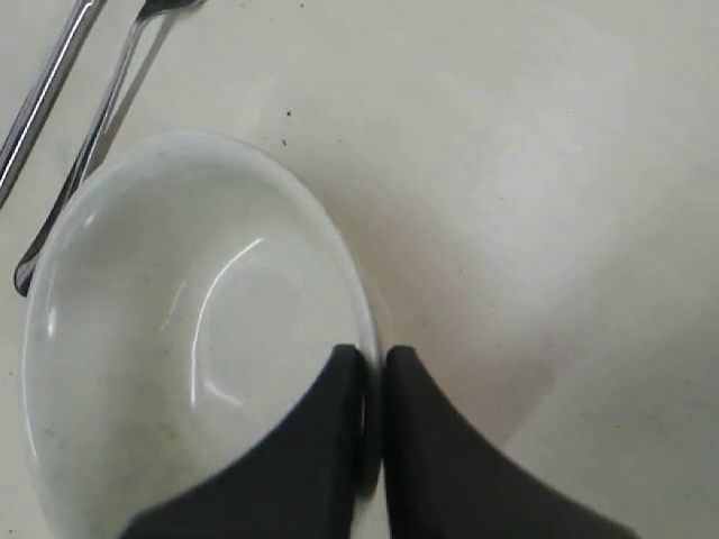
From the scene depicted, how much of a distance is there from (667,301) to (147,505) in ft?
0.511

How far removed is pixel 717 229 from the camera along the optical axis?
0.464 feet

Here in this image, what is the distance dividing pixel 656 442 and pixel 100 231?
0.544 feet

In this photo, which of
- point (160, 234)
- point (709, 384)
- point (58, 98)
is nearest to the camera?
point (709, 384)

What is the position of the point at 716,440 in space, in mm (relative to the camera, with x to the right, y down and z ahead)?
(91, 49, 142)

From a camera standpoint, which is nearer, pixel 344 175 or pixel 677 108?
pixel 677 108

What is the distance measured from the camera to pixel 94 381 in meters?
0.172

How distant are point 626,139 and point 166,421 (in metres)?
0.160

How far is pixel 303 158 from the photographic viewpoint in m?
0.190

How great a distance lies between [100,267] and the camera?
170 millimetres

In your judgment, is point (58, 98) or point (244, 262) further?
point (58, 98)

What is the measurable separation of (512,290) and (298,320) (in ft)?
0.214

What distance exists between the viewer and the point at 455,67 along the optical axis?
0.168m

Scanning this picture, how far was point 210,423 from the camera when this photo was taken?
17.9cm

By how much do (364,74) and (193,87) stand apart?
7.0 cm

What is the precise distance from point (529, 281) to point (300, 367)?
0.241 ft

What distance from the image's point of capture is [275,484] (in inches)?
2.56

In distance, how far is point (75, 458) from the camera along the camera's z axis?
0.529 feet

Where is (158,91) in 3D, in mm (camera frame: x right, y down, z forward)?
(-77, -61, 215)

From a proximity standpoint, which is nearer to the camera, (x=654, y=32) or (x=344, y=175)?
(x=654, y=32)

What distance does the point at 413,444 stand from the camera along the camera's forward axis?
0.078 m

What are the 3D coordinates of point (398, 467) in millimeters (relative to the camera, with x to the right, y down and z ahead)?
(6, 35, 89)

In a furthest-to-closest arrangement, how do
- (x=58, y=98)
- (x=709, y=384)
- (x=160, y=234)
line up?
(x=58, y=98), (x=160, y=234), (x=709, y=384)
